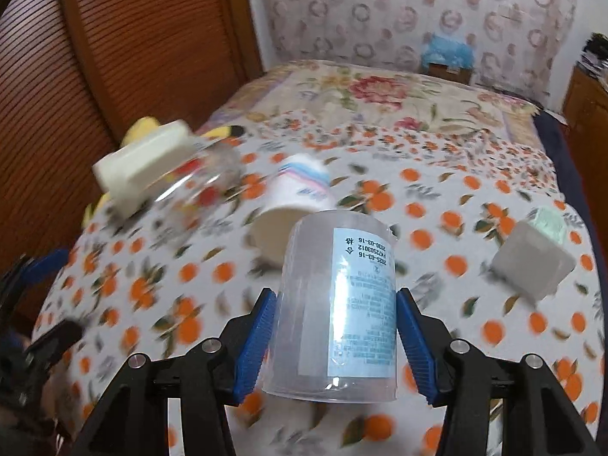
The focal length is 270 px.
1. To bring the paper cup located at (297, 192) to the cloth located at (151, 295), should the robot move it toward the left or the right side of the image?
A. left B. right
A.
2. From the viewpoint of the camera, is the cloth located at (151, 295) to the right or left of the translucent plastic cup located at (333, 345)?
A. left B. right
A.
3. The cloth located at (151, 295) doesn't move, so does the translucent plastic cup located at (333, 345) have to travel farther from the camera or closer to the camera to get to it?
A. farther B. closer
A.
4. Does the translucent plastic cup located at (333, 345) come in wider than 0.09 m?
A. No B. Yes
A.
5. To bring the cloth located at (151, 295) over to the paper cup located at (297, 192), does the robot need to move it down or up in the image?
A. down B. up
B.
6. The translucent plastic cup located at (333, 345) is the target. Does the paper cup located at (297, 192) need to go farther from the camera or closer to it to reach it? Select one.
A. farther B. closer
B.
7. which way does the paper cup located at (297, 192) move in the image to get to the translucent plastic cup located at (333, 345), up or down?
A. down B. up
A.
